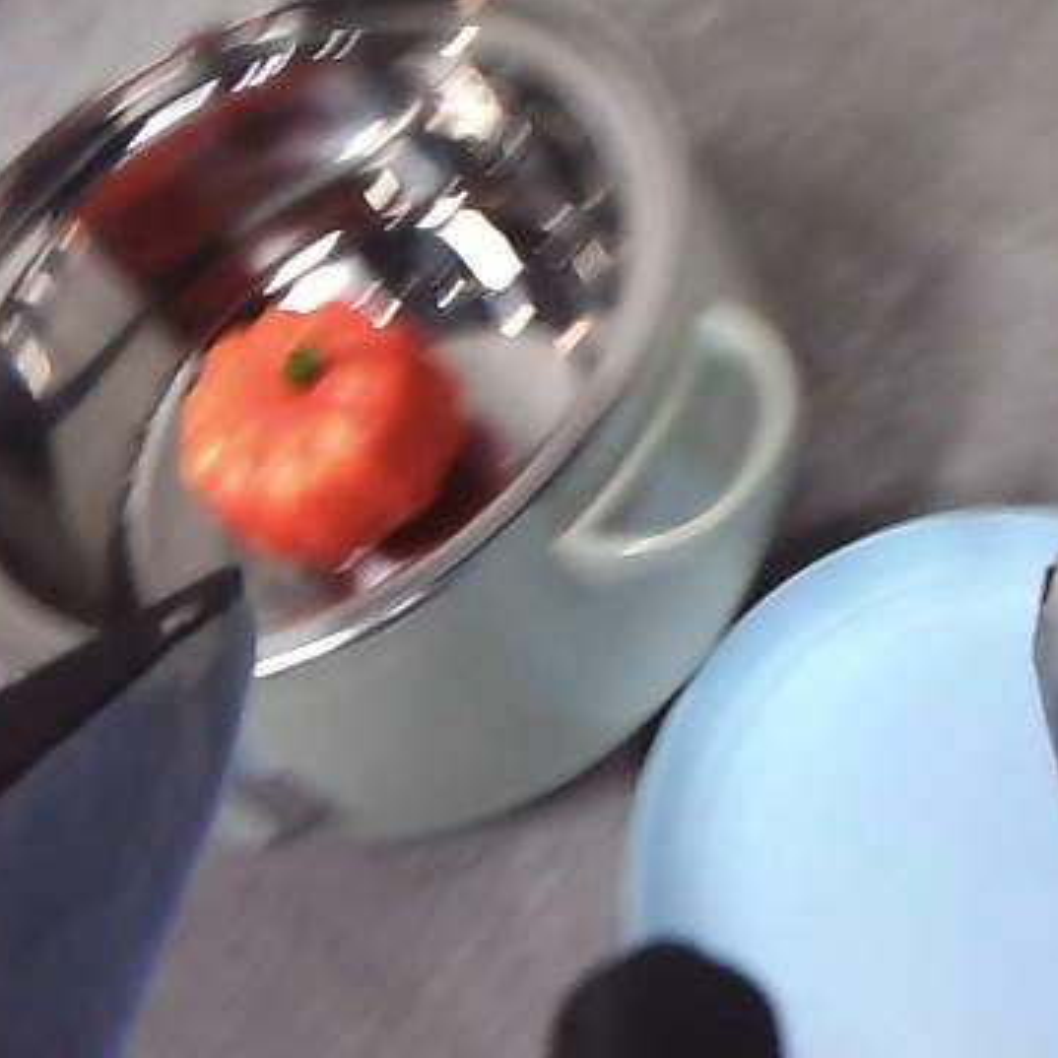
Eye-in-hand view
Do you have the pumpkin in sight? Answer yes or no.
yes
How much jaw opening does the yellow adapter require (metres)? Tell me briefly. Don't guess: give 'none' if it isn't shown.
none
